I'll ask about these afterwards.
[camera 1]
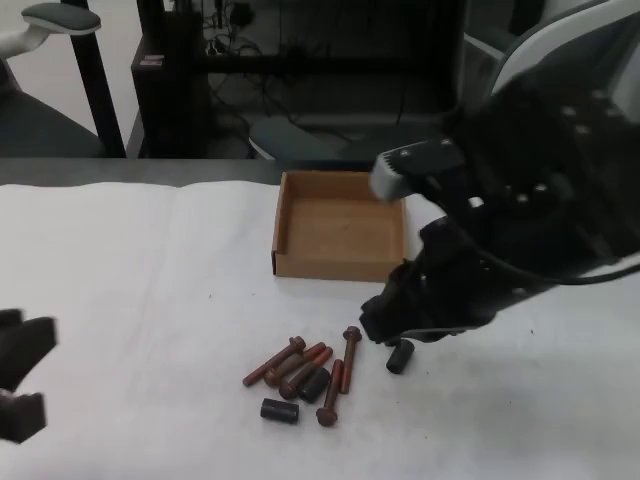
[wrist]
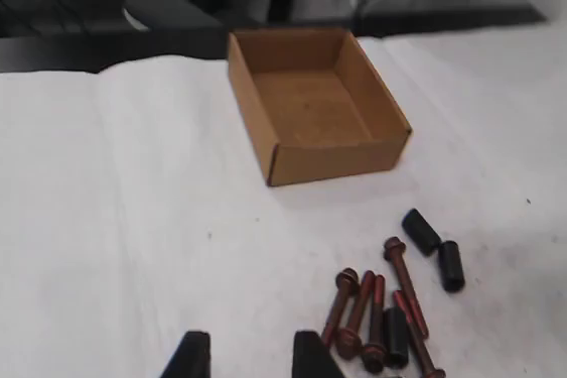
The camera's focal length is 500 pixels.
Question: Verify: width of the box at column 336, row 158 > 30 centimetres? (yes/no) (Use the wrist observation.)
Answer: no

